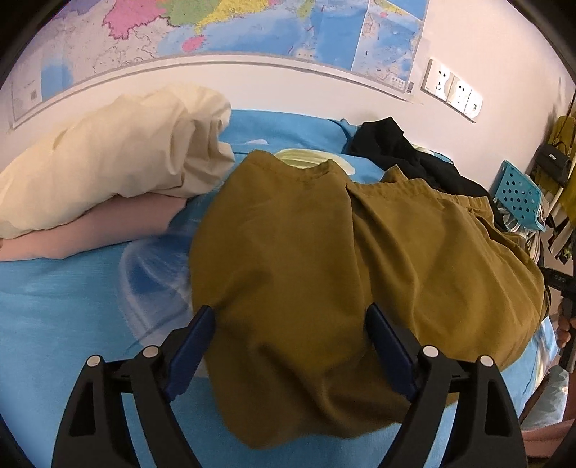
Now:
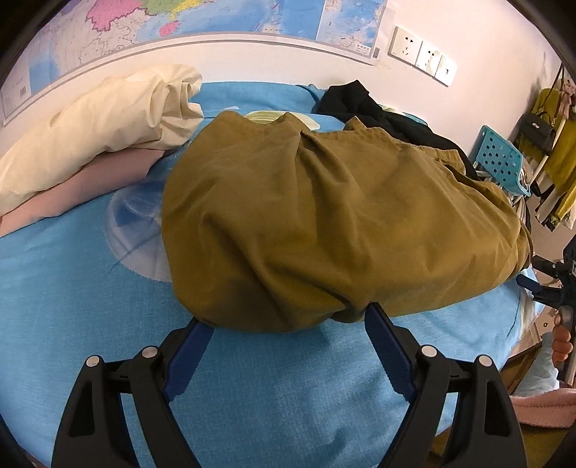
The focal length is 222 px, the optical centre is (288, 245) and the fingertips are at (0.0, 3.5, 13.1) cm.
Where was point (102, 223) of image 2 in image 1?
[113, 283]
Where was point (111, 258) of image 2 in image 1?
[128, 335]
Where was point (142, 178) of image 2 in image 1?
[161, 231]
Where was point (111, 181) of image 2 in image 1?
[123, 231]
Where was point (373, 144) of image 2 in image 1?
[416, 201]
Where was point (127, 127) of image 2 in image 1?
[142, 171]
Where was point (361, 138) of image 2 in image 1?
[403, 193]
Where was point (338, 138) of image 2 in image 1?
[382, 193]
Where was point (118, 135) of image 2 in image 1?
[131, 180]
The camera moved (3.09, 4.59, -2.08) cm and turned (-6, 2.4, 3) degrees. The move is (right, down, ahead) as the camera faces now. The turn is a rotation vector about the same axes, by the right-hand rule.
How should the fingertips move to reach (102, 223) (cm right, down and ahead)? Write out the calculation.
Same point in image 1: (113, 283)
Lens distortion: too large to triangulate
Depth ≈ 15.5 cm
Right of the camera ≈ -17.8 cm
Down from the camera ≈ -2.1 cm
Offset = (right, down, depth) - fingertips = (-17.8, -2.1, 15.5) - (0.0, 3.5, 13.1) = (-17.8, -5.6, 2.4) cm
Between the fingers? no
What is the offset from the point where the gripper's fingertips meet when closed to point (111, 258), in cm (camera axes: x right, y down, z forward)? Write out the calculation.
Same point in image 1: (128, 335)
Lens distortion: too large to triangulate
Depth ≈ 13.8 cm
Right of the camera ≈ -14.5 cm
Down from the camera ≈ 1.1 cm
Offset = (right, down, depth) - fingertips = (-14.5, 1.1, 13.8) - (0.0, 3.5, 13.1) = (-14.5, -2.4, 0.7) cm
Between the fingers? no
